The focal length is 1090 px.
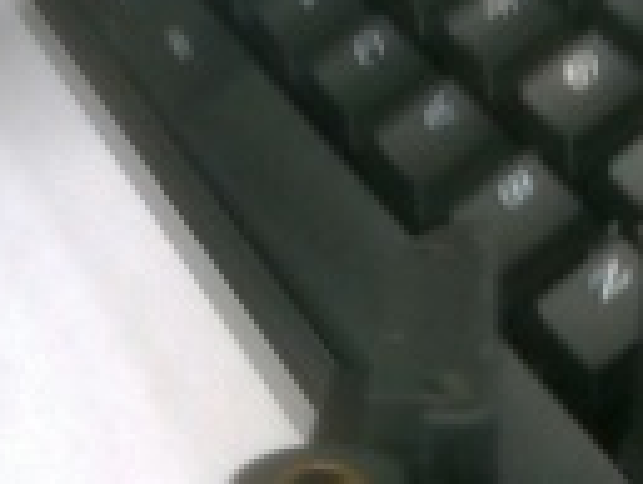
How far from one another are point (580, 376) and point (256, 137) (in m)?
0.065

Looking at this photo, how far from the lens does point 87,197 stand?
196 millimetres

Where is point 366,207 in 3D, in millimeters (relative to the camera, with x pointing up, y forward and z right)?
(5, 149, 7)

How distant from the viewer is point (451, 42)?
159mm

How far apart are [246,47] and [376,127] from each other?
0.037m

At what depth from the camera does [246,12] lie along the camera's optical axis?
0.595ft

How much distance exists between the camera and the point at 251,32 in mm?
180

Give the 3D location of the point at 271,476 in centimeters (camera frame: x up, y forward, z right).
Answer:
(-1.5, 7.2, -0.3)

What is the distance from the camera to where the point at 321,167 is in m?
0.156

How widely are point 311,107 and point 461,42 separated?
2.6 cm

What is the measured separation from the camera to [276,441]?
0.156 metres

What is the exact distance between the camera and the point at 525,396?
12.5 centimetres

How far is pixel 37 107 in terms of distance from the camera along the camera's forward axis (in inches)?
8.41

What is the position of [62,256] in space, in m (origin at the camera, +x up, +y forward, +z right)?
(-0.002, 0.191, -0.043)

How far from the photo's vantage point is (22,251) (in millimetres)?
194
